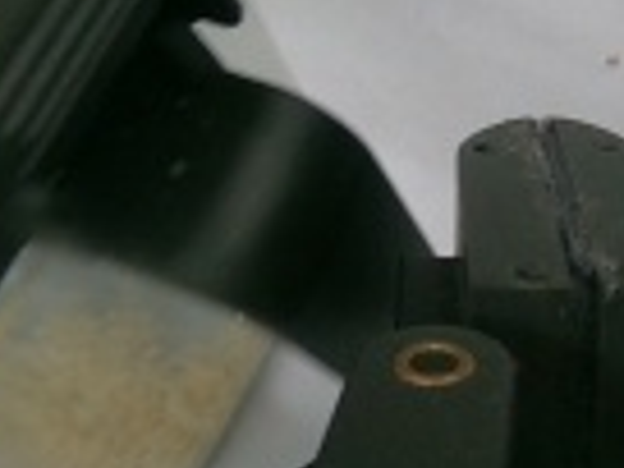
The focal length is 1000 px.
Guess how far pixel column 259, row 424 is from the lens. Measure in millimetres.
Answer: 150
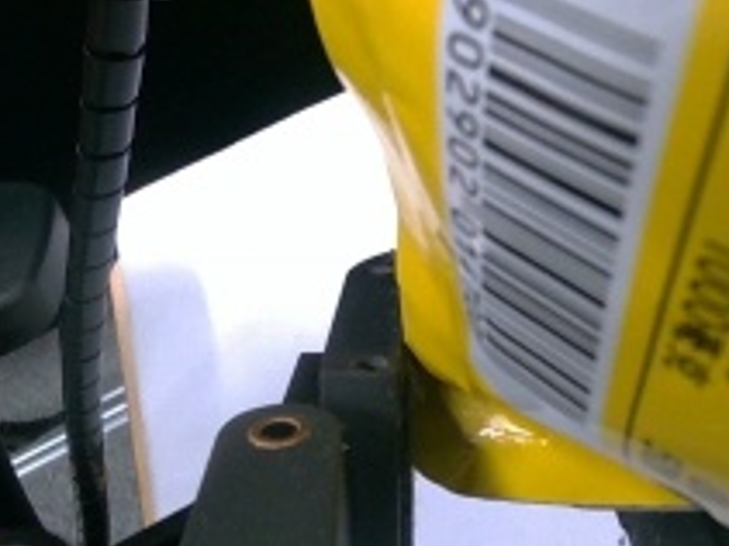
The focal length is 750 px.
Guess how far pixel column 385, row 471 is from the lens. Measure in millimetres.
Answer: 81
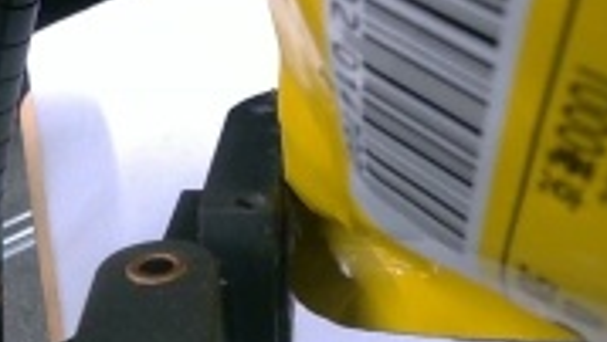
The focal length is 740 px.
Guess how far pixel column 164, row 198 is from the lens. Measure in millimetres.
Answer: 265
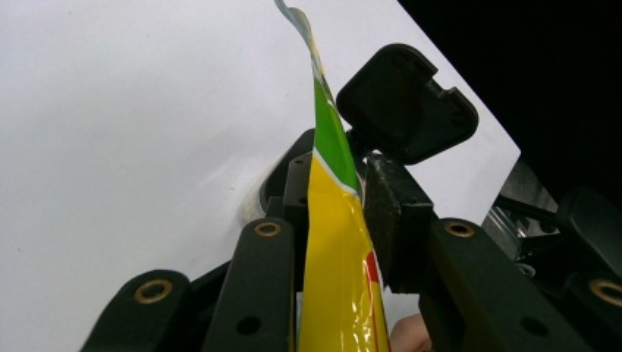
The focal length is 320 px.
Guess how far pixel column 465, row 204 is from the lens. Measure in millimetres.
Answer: 381
